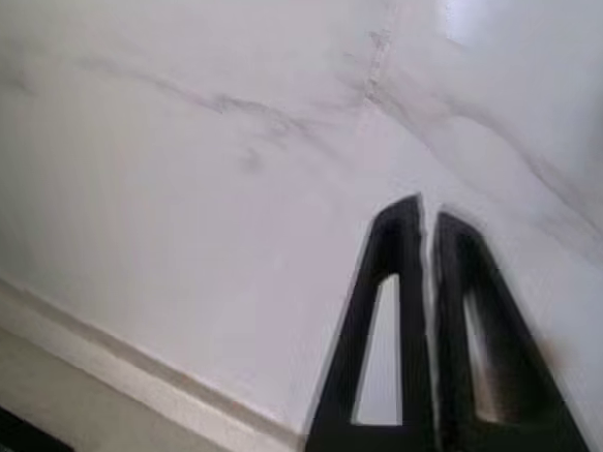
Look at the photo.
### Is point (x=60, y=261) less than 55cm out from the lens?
yes

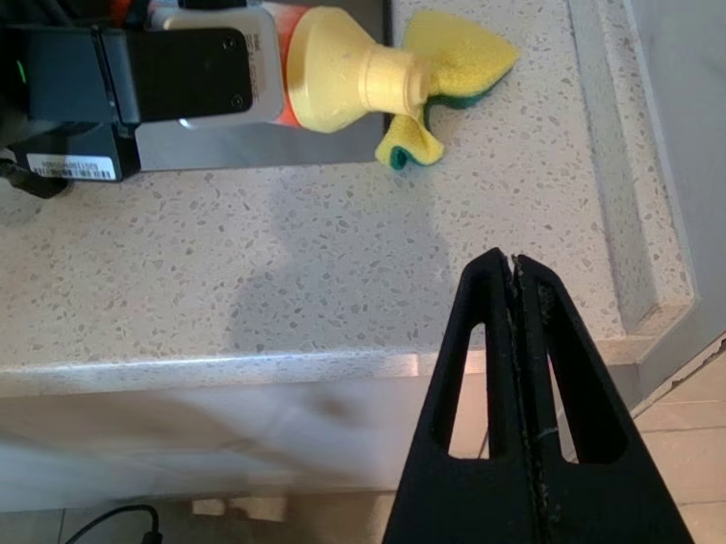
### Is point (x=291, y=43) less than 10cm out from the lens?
no

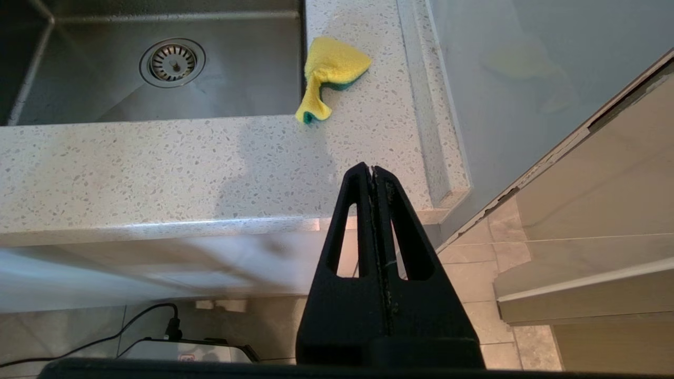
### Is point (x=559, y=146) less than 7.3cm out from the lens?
no

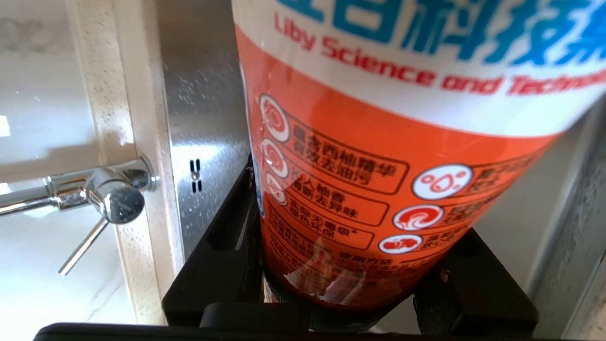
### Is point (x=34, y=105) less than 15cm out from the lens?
no

